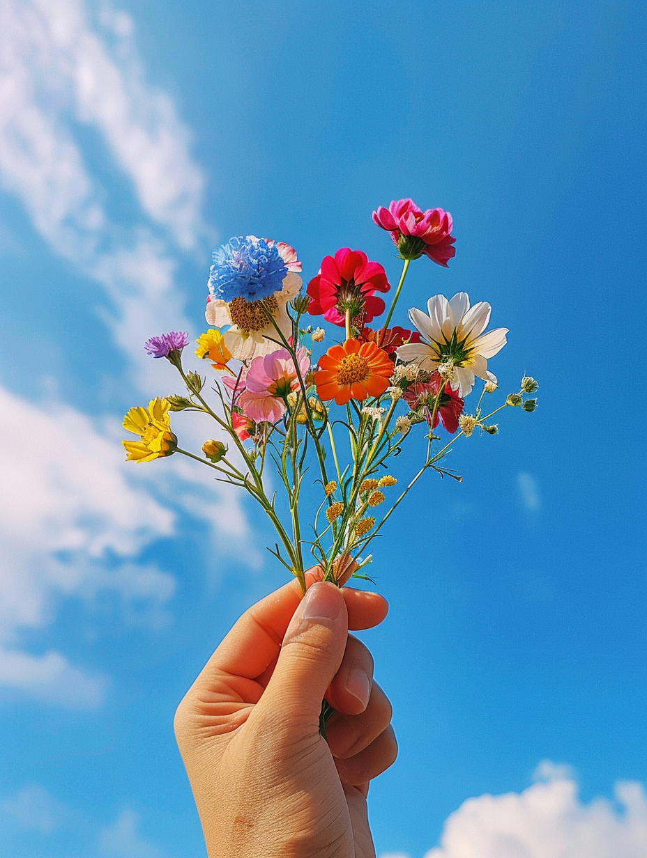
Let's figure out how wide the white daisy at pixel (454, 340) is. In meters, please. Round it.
0.04
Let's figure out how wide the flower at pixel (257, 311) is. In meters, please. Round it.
0.04
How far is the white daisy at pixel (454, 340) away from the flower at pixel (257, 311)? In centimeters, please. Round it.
7
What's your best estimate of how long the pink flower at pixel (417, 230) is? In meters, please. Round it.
0.03
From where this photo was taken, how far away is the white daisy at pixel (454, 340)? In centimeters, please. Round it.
20
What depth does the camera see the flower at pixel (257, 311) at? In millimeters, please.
190
